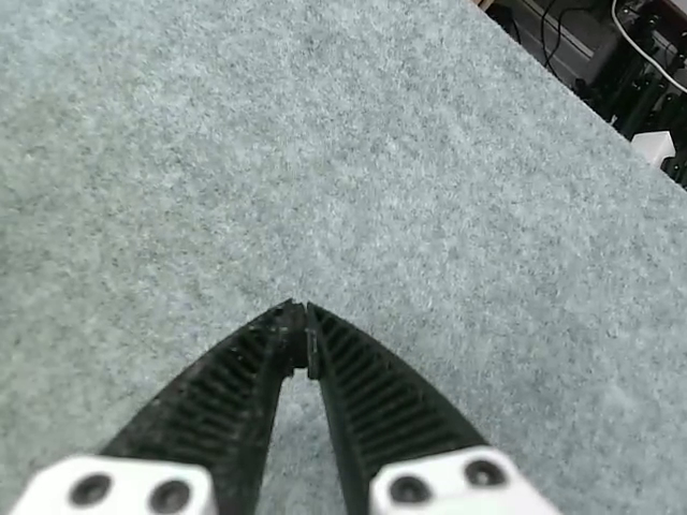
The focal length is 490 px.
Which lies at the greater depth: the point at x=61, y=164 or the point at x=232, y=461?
the point at x=61, y=164
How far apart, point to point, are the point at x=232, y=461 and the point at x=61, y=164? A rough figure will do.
about 13 cm
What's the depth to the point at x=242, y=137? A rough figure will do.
about 18 cm
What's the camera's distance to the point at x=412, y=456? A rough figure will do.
about 8 cm
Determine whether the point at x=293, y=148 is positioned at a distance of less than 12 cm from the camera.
no
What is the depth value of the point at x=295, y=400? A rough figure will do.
about 17 cm
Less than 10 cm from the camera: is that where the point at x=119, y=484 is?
yes
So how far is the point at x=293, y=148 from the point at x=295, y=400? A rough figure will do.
about 9 cm
